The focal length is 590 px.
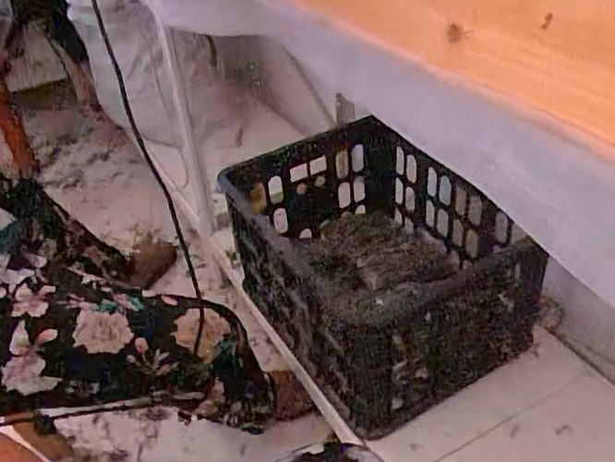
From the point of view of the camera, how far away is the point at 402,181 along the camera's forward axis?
116.4 cm

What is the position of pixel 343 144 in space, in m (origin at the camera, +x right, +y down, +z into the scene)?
(0.068, -0.161, 1.102)

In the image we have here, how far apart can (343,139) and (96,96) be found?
0.834 metres

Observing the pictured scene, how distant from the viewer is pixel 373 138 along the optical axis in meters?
1.083

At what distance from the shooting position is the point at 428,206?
110.6 centimetres

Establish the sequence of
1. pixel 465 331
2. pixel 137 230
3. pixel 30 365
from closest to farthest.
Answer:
pixel 30 365 < pixel 465 331 < pixel 137 230

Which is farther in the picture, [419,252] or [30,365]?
[419,252]

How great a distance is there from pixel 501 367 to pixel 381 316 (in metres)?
0.213

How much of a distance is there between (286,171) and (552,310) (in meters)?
0.529

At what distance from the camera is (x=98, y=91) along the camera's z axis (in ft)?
5.160

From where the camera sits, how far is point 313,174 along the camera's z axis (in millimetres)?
1142

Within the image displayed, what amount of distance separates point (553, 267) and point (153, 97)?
92.5 centimetres

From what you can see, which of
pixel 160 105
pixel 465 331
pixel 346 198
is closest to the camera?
pixel 465 331

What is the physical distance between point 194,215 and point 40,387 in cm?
82.1

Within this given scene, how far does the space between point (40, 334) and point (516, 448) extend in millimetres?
649

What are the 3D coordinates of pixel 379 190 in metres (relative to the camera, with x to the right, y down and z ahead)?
(0.148, -0.082, 1.206)

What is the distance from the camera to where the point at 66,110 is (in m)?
1.692

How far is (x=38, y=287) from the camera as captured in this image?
0.664 meters

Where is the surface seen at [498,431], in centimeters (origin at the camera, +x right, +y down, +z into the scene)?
(27.7, 29.0, 85.8)

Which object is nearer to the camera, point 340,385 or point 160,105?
point 340,385

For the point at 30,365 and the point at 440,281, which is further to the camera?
the point at 440,281

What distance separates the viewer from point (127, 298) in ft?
2.259

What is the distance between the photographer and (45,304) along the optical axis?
0.642 m
